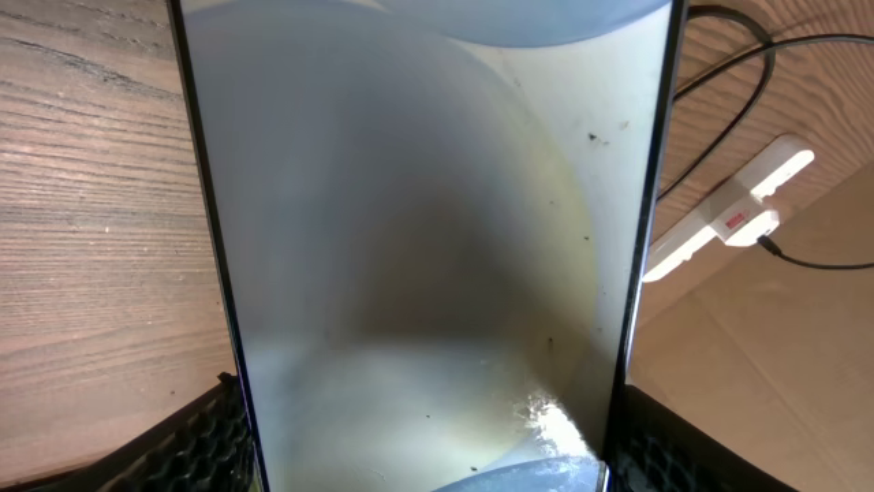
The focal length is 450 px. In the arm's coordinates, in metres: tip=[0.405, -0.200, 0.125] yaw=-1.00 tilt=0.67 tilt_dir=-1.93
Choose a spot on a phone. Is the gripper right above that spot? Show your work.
Phone: at (429, 131)
Going straight down, the gripper lands at: (433, 404)
Gap right in the image ~ 0.011 m
Gap up in the image ~ 0.049 m
Image right, in the arm's axes = (cos(yaw), sin(yaw)) = (cos(-1.00), sin(-1.00)) = (0.540, -0.841)
Image up, in the arm's axes = (-sin(yaw), cos(yaw)) = (0.841, 0.540)
Move = gap right * image right + gap up * image up = 0.011 * (0.540, -0.841) + 0.049 * (0.841, 0.540) = (0.047, 0.017) m
Target = tip + move = (0.405, -0.200) + (0.047, 0.017) = (0.452, -0.183) m
Distance to move = sqrt(0.047**2 + 0.017**2) = 0.050 m
Lined up (within 0.02 m)? 0.050 >= 0.02, so no
